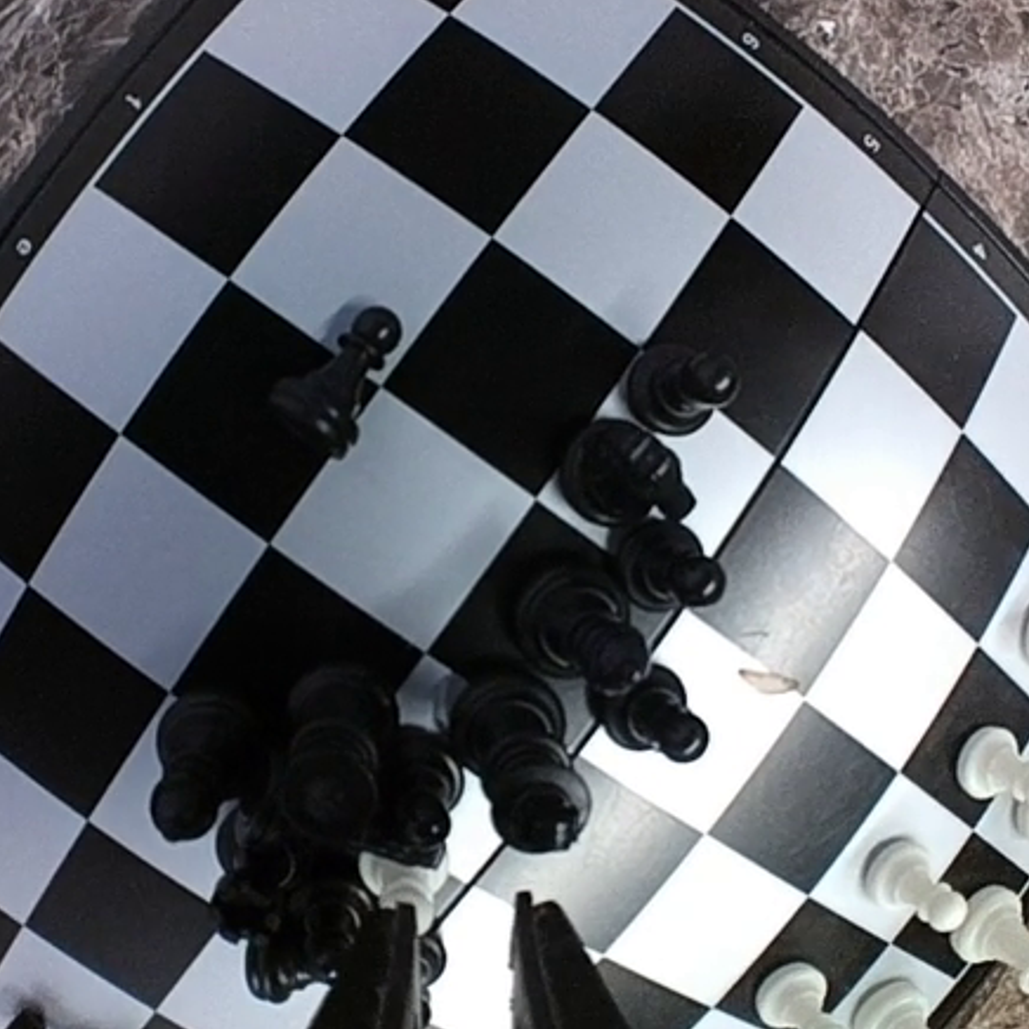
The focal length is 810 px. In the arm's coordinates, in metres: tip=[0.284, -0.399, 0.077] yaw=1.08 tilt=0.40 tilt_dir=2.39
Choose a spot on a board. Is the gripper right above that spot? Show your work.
Board: at (548, 149)
Spot straight below the gripper: (447, 851)
Gap right in the image ~ 0.021 m
Gap up in the image ~ 0.115 m
Image right, in the arm's axes = (cos(yaw), sin(yaw)) = (cos(1.08), sin(1.08)) = (0.471, 0.882)
Image up, in the arm's axes = (-sin(yaw), cos(yaw)) = (-0.882, 0.471)
Move = gap right * image right + gap up * image up = 0.021 * (0.471, 0.882) + 0.115 * (-0.882, 0.471) = (-0.092, 0.073) m
New position = tip + move = (0.284, -0.399) + (-0.092, 0.073) = (0.192, -0.326) m
Distance to move = sqrt((-0.092)**2 + 0.073**2) = 0.117 m
Lined up (within 0.02 m)? 0.117 >= 0.02, so no
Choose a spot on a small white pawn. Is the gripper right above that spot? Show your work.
Small white pawn: at (789, 999)
Spot straight below the gripper: (447, 851)
Gap right in the image ~ 0.071 m
Gap up in the image ~ -0.050 m
Image right, in the arm's axes = (cos(yaw), sin(yaw)) = (cos(1.08), sin(1.08)) = (0.471, 0.882)
Image up, in the arm's axes = (-sin(yaw), cos(yaw)) = (-0.882, 0.471)
Move = gap right * image right + gap up * image up = 0.071 * (0.471, 0.882) + (-0.050) * (-0.882, 0.471) = (0.078, 0.039) m
New position = tip + move = (0.284, -0.399) + (0.078, 0.039) = (0.362, -0.360) m
Distance to move = sqrt(0.078**2 + 0.039**2) = 0.087 m
Lined up (within 0.02 m)? 0.087 >= 0.02, so no
